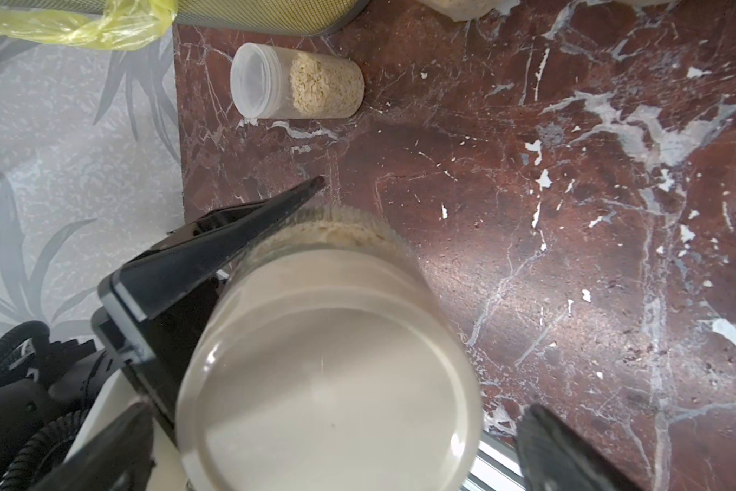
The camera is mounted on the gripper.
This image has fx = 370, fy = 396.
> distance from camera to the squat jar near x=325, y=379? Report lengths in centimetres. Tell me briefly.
I'd say 9.4 centimeters.
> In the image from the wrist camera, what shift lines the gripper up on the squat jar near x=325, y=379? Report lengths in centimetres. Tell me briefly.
You'd go 0.2 centimeters to the left and 1.0 centimeters up.
